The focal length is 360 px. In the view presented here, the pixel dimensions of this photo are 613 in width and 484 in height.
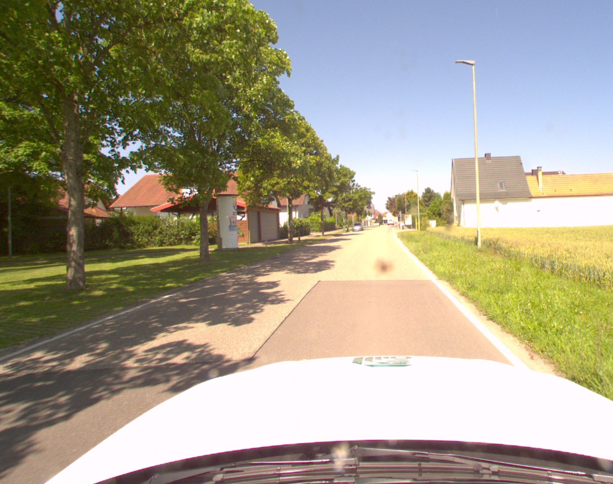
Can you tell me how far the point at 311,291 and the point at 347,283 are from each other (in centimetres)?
112

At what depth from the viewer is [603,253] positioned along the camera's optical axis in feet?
24.8

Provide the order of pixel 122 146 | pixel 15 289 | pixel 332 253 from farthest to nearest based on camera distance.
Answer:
pixel 332 253 > pixel 122 146 > pixel 15 289

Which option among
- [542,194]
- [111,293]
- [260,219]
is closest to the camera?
[111,293]

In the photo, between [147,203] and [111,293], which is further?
[147,203]

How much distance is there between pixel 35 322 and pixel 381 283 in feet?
21.2

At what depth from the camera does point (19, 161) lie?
1521 cm

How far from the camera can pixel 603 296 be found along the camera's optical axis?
18.5 feet

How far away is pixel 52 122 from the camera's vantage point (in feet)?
33.6

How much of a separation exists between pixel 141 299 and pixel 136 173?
11.6 feet

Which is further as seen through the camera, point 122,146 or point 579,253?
point 122,146

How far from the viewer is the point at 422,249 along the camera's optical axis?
1591 cm

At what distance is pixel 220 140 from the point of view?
54.7ft

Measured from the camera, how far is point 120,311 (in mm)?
7836

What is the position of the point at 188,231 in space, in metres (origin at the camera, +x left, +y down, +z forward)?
(8.46, -0.85, 29.76)

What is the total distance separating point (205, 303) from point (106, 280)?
555cm

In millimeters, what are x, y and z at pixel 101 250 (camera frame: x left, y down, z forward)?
(13886, 499, 29072)

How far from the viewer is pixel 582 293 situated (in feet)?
19.1

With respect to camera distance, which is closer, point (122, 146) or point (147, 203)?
point (122, 146)

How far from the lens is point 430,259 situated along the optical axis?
1218 centimetres

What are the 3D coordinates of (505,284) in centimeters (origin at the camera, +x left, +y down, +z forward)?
(-392, 84, 659)

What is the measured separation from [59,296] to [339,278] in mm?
6325

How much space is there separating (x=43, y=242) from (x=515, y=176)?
4835 cm
